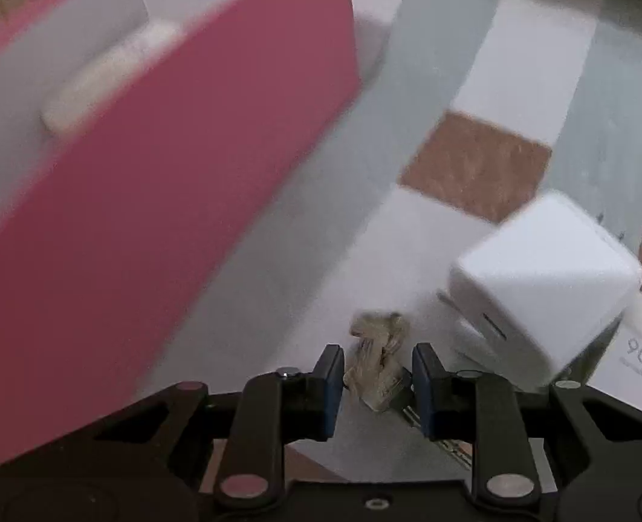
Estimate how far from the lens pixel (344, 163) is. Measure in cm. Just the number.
24.3
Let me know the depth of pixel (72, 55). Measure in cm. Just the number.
28.3
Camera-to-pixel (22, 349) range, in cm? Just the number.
13.2
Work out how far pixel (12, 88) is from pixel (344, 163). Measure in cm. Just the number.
25.1
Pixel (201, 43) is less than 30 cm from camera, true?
yes
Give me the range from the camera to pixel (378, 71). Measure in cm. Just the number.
27.7
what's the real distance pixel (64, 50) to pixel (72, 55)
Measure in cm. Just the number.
0.8
